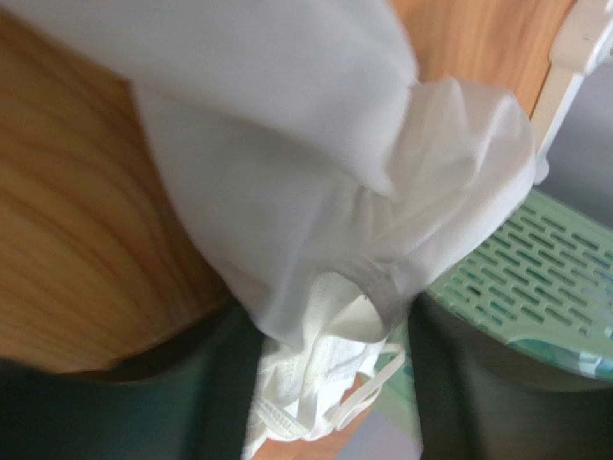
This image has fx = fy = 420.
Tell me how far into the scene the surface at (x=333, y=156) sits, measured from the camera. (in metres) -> 0.093 m
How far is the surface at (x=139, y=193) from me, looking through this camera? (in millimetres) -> 89 mm
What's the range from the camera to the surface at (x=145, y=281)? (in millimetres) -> 104 mm
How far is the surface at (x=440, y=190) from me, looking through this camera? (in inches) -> 4.2 in
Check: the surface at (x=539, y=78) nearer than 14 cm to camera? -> no
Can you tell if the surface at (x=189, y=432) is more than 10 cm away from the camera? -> no
